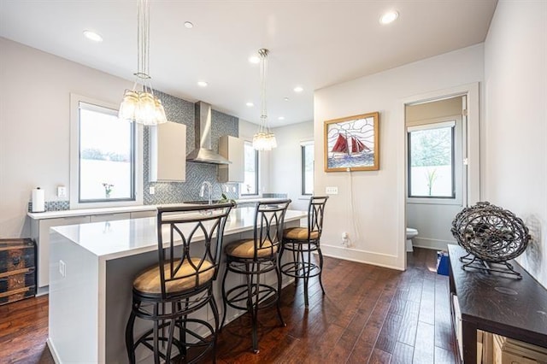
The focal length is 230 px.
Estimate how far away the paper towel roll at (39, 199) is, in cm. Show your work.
Opposite edges: (38, 186), (38, 212)
Actual size ≈ 29.9 cm
Apparent size = 212 - 186 = 26 px
Distance from the camera = focal length * actual size / apparent size = 230 * 29.9 / 26 = 264.5 cm
